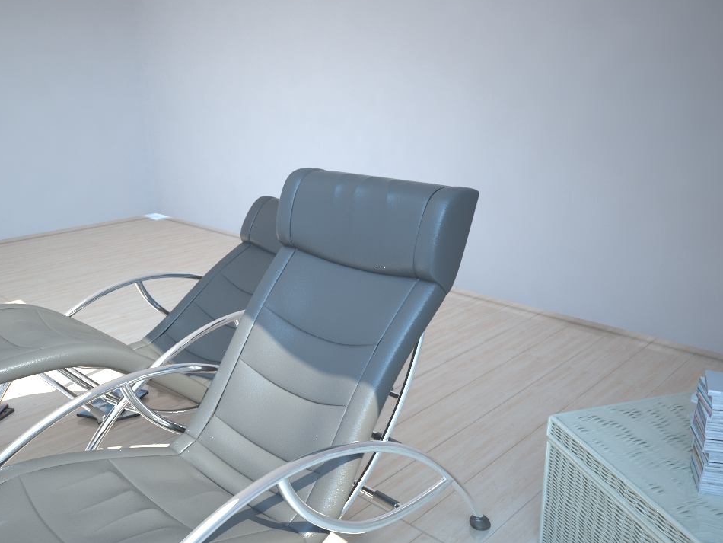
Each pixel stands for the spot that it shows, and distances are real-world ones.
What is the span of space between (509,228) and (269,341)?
271 cm

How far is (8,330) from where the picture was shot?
2.48m

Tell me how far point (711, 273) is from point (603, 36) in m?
1.48

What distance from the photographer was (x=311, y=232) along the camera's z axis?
2.34 meters

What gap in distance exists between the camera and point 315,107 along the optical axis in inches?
221

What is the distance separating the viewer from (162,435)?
121 inches

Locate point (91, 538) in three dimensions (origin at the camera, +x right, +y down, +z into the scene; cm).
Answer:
(-65, 65, 163)

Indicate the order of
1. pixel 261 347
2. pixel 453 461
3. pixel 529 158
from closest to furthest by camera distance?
pixel 261 347 → pixel 453 461 → pixel 529 158

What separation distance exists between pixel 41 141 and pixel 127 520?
5920 millimetres

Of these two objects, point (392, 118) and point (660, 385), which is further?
point (392, 118)

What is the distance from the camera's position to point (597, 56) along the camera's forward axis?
3930 mm

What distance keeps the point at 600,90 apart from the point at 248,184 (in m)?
3.53

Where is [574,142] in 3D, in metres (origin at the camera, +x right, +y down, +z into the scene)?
(1.31, -0.79, 4.14)

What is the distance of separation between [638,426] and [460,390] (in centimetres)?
142

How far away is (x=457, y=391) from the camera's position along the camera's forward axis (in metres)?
3.48

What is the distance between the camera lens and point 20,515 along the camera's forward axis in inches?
66.9

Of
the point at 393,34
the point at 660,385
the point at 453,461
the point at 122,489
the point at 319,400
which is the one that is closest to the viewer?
the point at 122,489

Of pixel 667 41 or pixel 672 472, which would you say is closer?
pixel 672 472

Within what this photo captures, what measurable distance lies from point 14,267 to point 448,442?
14.5 ft

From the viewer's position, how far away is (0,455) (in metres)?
1.89

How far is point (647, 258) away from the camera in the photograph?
399 cm

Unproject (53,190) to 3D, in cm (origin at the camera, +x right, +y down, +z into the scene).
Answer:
(-313, -83, 686)

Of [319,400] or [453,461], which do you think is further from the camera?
[453,461]
